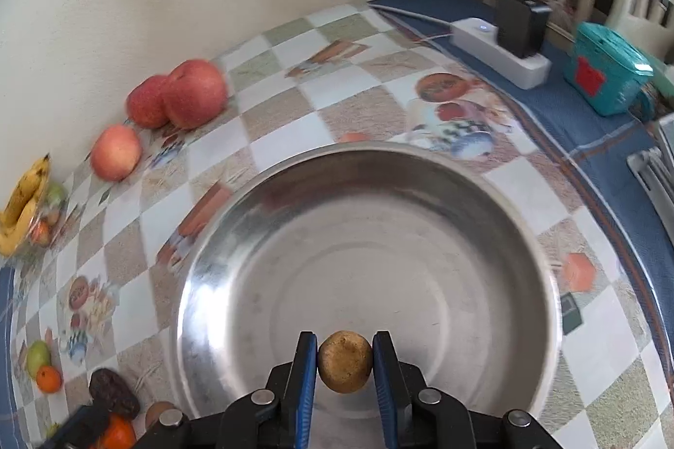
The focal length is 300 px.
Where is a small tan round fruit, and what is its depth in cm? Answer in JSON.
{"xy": [346, 352], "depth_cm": 10.9}
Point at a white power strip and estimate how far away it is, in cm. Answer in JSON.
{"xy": [473, 35], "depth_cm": 22.6}
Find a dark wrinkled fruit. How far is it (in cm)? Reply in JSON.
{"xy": [110, 392], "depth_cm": 17.3}
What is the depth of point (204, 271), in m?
0.187
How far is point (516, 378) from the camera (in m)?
0.137
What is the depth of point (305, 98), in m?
0.246
